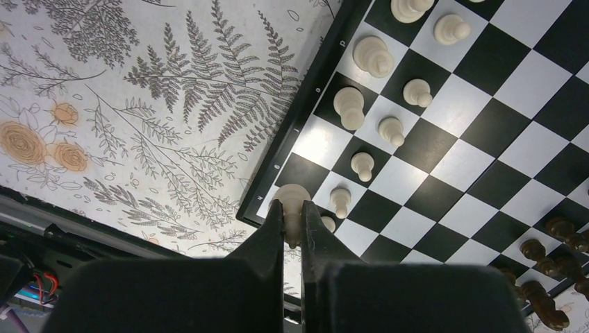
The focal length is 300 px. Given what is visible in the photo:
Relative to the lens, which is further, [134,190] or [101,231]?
[101,231]

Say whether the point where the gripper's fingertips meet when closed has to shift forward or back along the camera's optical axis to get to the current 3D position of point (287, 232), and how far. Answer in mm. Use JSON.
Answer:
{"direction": "back", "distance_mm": 51}

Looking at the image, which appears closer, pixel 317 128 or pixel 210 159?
pixel 317 128

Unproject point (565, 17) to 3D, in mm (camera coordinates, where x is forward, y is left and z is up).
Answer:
(165, -148, 84)

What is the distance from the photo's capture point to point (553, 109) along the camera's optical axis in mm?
188

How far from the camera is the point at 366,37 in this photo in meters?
0.177

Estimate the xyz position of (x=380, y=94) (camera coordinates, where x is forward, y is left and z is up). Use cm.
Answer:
(19.1, -5.3, 4.9)

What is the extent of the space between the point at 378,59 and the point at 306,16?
0.238 feet

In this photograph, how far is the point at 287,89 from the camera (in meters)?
0.212

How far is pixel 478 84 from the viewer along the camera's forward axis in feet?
0.604

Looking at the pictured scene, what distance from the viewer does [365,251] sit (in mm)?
253

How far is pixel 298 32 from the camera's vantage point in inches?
7.63

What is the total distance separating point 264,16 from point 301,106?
6.1 centimetres

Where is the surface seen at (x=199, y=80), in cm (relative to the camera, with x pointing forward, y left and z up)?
(21.3, 7.0, 6.4)

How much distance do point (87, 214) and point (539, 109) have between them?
1.220 feet

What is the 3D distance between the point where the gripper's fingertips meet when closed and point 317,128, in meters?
0.075

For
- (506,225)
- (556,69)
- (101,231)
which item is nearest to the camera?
(556,69)

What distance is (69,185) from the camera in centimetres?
26.6

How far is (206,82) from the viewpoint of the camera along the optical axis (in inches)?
8.41

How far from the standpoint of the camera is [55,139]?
0.245 m

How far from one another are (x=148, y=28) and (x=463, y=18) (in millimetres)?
197

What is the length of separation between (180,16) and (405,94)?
0.154 m

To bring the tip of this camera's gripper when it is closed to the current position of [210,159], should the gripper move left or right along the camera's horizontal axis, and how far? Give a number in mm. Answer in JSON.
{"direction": "left", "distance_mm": 69}

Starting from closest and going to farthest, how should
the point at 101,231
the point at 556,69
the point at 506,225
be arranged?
the point at 556,69 < the point at 506,225 < the point at 101,231

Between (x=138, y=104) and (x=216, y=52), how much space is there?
0.075 metres

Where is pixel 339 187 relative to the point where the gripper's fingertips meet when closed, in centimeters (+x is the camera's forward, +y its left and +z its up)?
(7.7, -3.3, 0.5)
